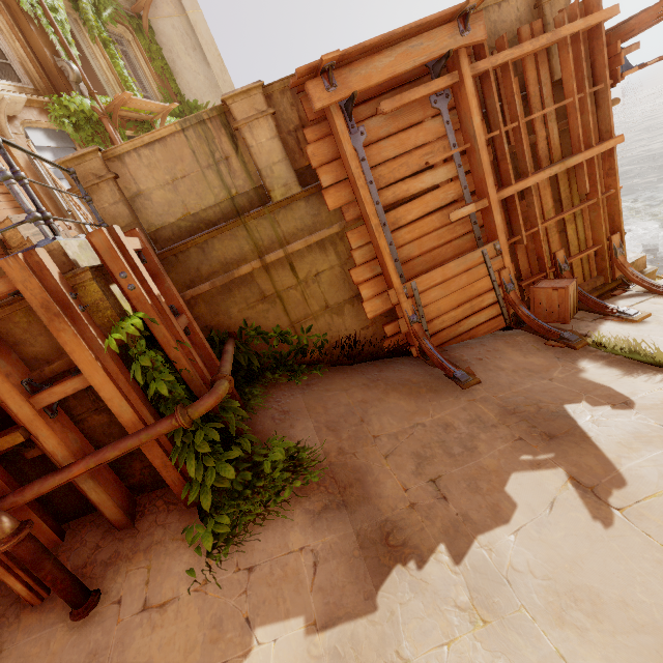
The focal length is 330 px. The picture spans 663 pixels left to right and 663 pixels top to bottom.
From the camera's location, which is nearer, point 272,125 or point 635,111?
point 272,125

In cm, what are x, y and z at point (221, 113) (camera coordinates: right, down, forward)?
(-157, -310, 472)

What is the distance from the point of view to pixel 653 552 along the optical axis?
95.0 inches

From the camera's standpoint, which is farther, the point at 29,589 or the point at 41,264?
the point at 29,589

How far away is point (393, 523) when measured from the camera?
315 cm

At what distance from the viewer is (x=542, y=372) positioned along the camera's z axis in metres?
4.66

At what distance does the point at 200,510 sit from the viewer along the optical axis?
141 inches

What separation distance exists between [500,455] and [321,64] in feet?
16.3

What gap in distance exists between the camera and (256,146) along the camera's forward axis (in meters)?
4.82

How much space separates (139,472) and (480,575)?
3.52 meters

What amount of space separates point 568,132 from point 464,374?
4895 millimetres

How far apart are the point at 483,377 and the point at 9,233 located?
9.72 meters

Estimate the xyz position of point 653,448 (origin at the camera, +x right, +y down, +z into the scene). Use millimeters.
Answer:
(2981, 1080, 3072)

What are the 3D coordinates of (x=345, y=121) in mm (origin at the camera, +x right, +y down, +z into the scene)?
(206, -3097, 4895)

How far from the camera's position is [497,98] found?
511 cm

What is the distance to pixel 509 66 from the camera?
16.6 feet

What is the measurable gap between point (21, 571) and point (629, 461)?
561 centimetres

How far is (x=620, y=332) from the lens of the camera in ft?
16.5

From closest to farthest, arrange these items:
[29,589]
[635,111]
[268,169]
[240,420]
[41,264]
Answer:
[41,264]
[29,589]
[240,420]
[268,169]
[635,111]

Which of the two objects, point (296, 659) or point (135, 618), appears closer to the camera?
point (296, 659)

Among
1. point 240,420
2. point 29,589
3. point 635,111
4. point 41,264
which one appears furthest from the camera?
point 635,111

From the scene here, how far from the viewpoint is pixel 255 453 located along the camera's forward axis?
3996 millimetres

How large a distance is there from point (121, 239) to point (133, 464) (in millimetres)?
2415
